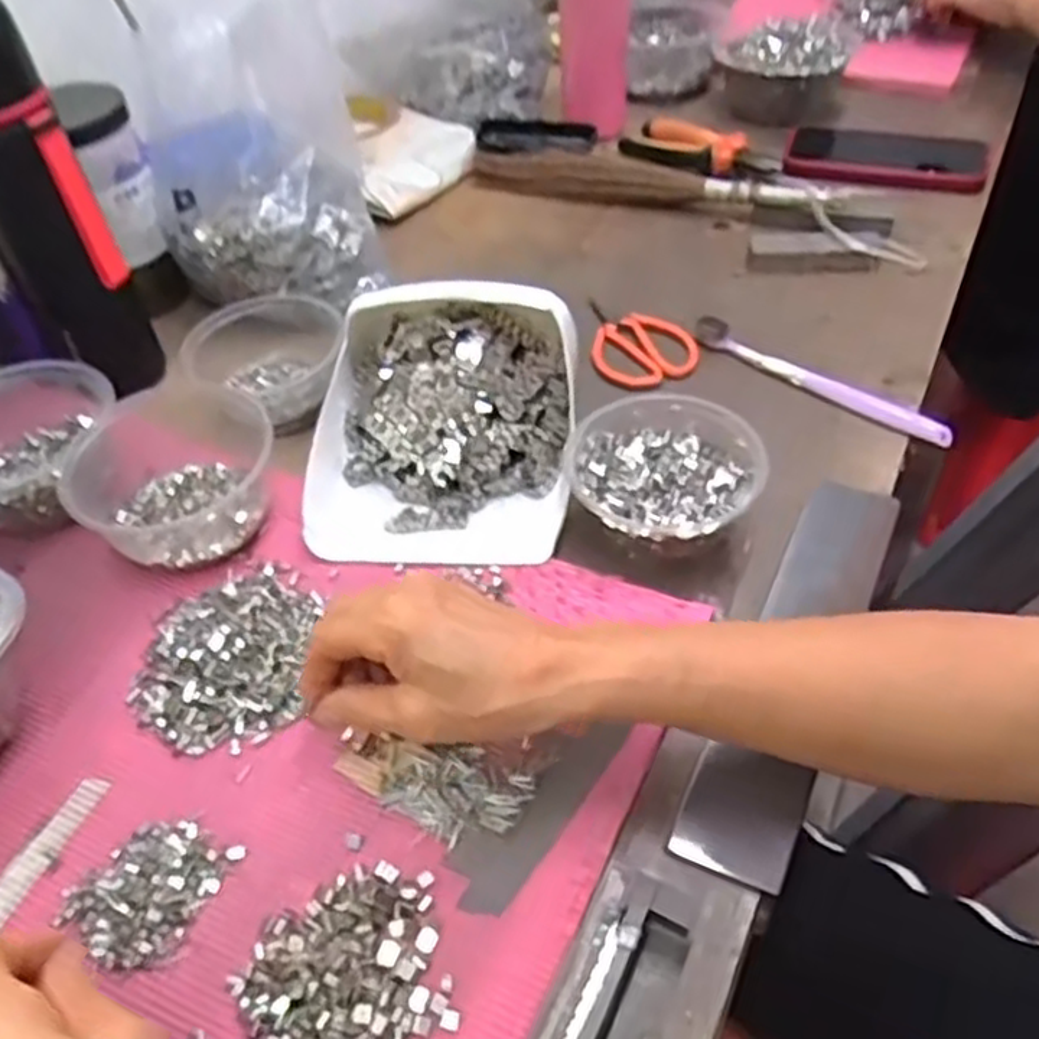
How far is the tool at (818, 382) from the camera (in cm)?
60.4
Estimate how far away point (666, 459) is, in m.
0.490
